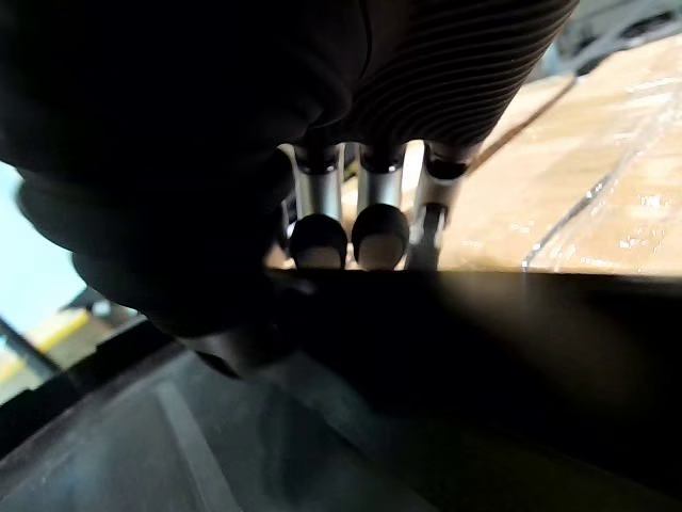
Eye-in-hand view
From the look of it, the spot at pixel (674, 205) is one hundred sixteen millimetres from the camera.
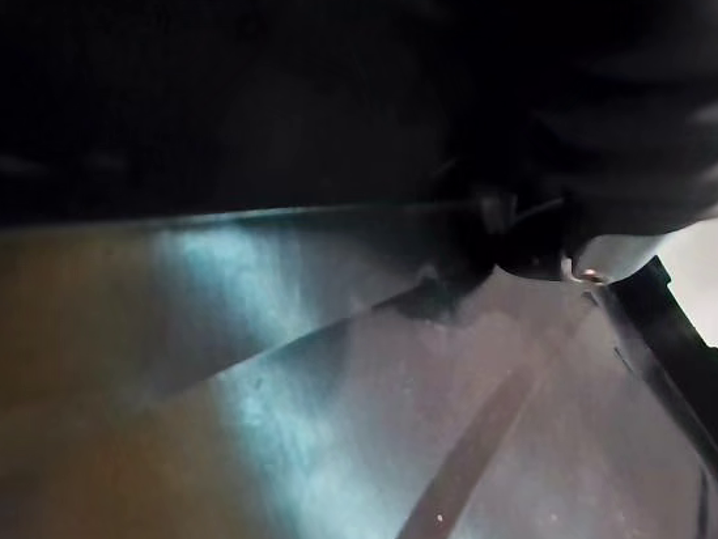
From the look of it, the dark housing at (259, 80) is fifty-three millimetres from the camera.
